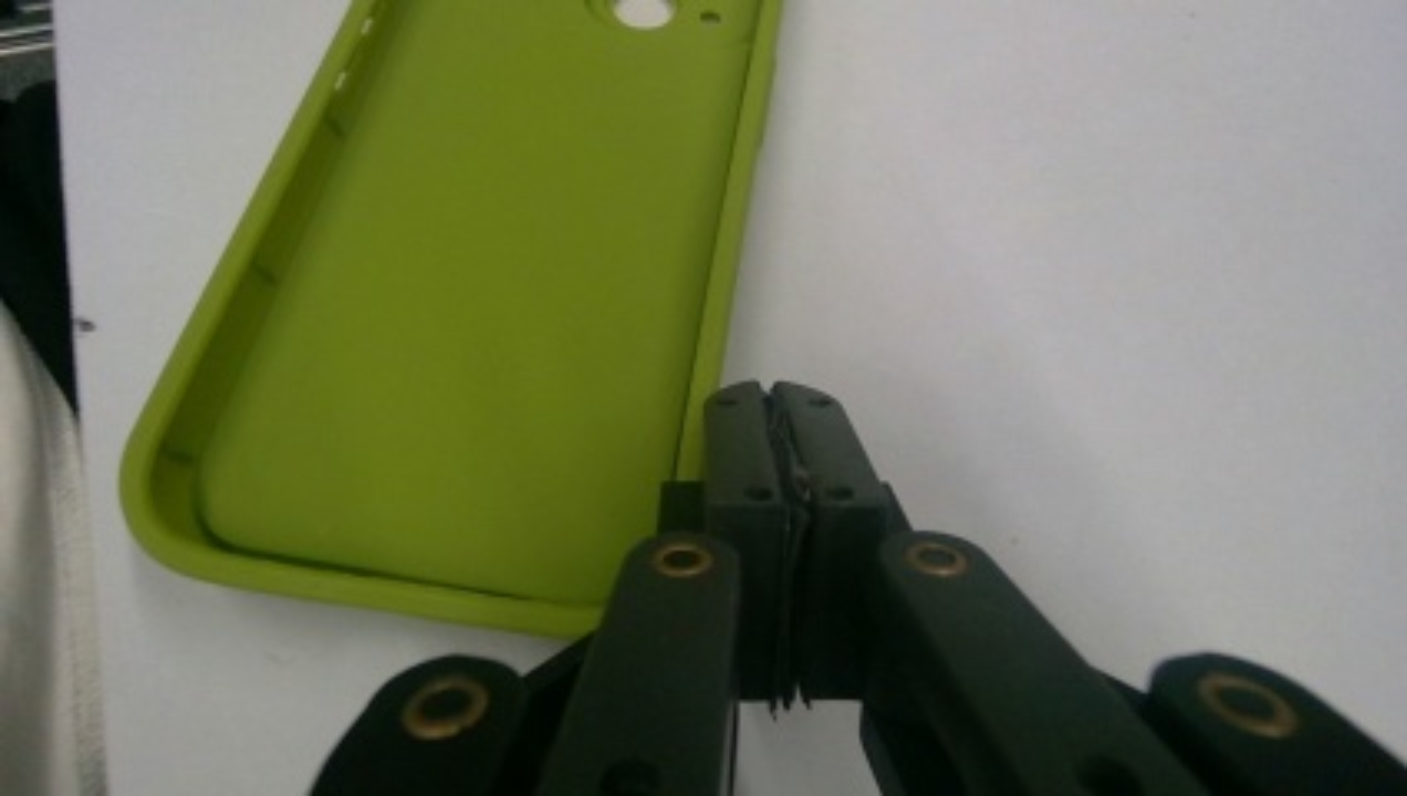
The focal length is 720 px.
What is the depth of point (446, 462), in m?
0.10
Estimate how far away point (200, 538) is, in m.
0.10
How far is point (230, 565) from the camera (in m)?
0.10
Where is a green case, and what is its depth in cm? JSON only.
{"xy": [416, 426], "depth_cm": 10.6}
